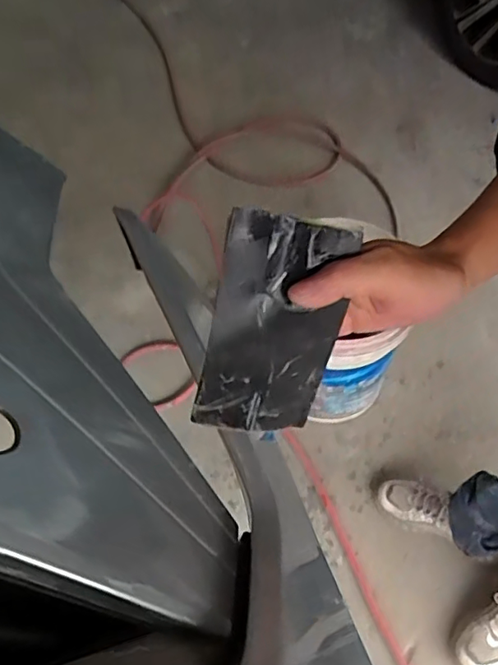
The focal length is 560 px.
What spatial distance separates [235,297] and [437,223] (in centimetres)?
149.9

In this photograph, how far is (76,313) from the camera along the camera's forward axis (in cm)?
44.3

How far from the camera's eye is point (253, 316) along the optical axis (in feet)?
1.061

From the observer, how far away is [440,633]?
1.001 metres

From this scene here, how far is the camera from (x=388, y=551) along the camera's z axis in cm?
108.9

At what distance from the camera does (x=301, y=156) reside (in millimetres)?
1708

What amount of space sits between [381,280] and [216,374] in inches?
4.34

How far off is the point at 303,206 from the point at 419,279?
144.3 centimetres

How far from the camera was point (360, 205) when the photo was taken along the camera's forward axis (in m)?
1.692

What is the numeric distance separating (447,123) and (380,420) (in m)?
1.055

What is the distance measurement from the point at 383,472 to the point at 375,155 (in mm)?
1024

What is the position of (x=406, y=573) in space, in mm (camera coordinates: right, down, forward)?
(309, 472, 1064)

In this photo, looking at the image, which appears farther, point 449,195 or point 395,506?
point 449,195

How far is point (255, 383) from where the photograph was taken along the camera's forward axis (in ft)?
1.125

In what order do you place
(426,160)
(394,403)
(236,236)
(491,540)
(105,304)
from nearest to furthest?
(236,236)
(491,540)
(394,403)
(105,304)
(426,160)

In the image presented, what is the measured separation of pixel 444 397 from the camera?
1.262m

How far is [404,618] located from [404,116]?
1.464m

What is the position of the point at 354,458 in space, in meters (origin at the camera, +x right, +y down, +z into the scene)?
(0.230, 0.275, 1.203)

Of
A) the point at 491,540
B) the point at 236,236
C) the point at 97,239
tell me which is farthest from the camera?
the point at 97,239

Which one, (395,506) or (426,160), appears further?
(426,160)

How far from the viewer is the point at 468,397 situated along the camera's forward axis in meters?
1.260

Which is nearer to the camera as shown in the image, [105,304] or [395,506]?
[395,506]

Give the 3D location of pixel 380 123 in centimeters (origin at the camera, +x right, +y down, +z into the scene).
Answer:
(40.8, -64.7, 178.1)
